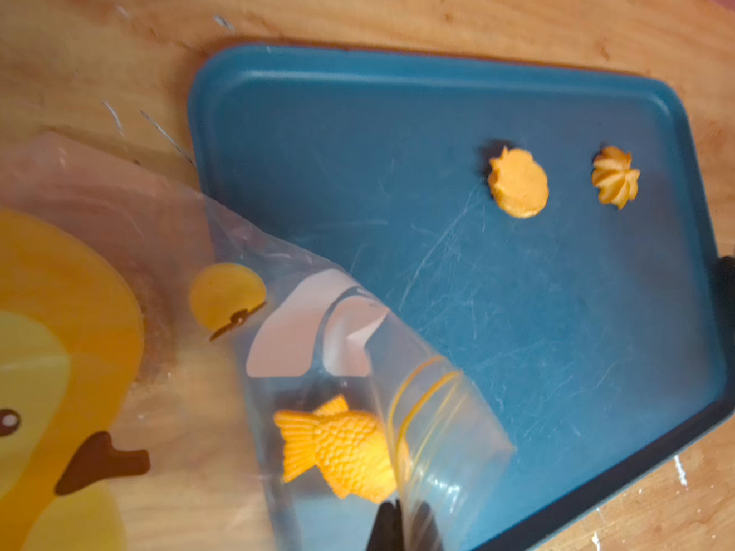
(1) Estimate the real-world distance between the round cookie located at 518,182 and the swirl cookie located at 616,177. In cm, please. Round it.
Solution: 10 cm.
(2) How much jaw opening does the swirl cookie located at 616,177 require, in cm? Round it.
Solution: 3 cm.
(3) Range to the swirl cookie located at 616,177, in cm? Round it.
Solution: 27 cm.
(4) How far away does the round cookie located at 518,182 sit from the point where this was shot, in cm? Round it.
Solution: 23 cm.
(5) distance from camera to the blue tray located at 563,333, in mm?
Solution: 251 mm.
